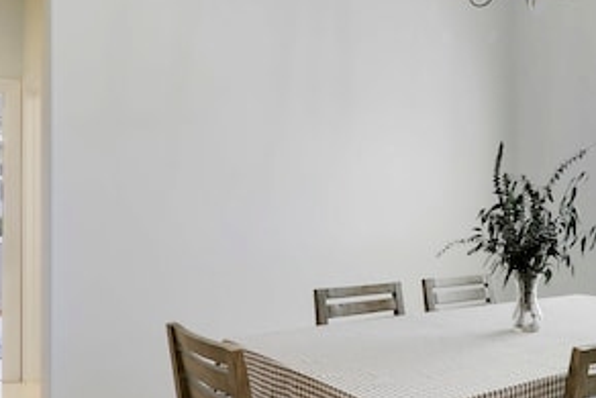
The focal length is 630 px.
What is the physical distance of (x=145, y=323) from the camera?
3.29 meters

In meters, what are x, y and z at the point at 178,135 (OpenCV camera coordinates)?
(-0.58, -0.32, 3.38)

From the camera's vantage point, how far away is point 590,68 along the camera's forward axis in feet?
12.8

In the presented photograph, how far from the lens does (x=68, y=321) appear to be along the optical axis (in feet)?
10.3

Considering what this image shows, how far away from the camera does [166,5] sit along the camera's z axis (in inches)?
132

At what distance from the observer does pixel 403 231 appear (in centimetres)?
407

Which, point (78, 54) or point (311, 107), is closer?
point (78, 54)

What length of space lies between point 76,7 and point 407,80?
1.97 m

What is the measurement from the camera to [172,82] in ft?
11.0

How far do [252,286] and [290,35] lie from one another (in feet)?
4.72

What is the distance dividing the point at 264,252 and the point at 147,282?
634mm

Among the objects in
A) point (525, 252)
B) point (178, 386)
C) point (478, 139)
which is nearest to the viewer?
point (178, 386)

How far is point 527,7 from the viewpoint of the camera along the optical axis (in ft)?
14.4

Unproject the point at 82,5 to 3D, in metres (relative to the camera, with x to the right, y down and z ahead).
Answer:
(-0.96, -0.89, 3.17)

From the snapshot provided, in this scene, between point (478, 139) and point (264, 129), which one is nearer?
point (264, 129)

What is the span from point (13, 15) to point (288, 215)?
2860 millimetres

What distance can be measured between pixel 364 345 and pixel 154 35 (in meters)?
2.05

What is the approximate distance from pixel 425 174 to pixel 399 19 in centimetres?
103

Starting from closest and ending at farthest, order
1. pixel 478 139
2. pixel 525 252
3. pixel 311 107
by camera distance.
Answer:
pixel 525 252 < pixel 311 107 < pixel 478 139

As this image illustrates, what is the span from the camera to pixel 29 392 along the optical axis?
4655 mm

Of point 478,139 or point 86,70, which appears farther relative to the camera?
point 478,139

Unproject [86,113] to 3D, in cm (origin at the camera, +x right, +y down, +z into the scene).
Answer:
(-95, -40, 318)

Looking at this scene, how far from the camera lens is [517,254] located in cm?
216
